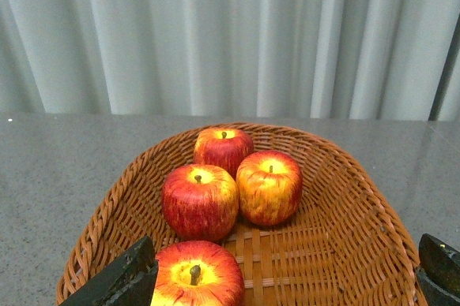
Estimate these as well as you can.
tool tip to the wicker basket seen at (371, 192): 20 centimetres
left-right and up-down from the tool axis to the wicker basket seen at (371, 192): 10 centimetres right, 8 centimetres down
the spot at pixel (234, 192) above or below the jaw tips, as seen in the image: above
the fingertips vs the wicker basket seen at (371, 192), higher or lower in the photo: lower
